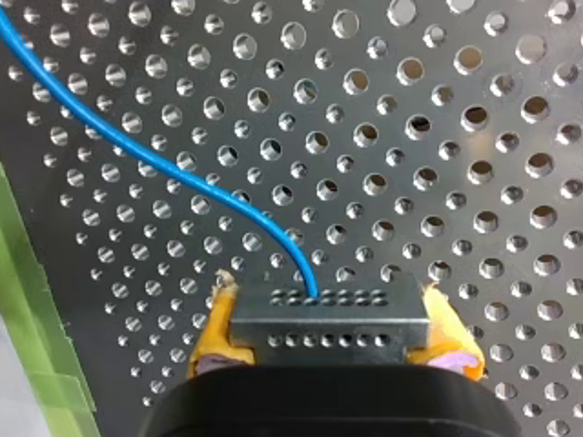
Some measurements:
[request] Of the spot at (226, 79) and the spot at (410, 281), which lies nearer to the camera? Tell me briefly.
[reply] Going with the spot at (410, 281).
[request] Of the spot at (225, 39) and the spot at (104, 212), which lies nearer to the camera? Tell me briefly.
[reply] Going with the spot at (225, 39).
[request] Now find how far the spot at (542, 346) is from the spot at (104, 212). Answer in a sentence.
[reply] It's about 20.5 centimetres.
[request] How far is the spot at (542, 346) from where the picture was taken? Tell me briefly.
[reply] Approximately 22.1 centimetres.
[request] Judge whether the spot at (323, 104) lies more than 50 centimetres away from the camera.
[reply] No.
